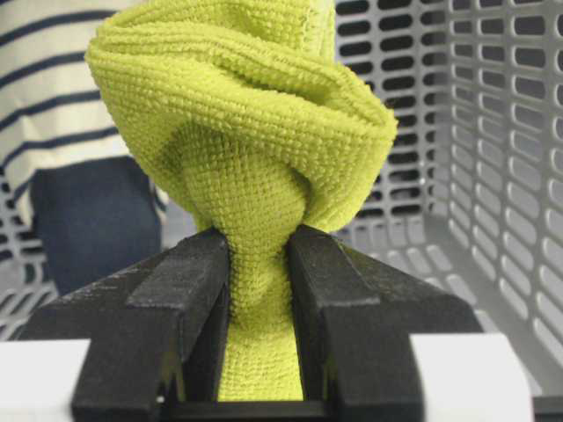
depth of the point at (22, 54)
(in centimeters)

approximately 27 cm

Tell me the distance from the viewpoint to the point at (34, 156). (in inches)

approximately 11 in

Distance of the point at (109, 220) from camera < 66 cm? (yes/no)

yes

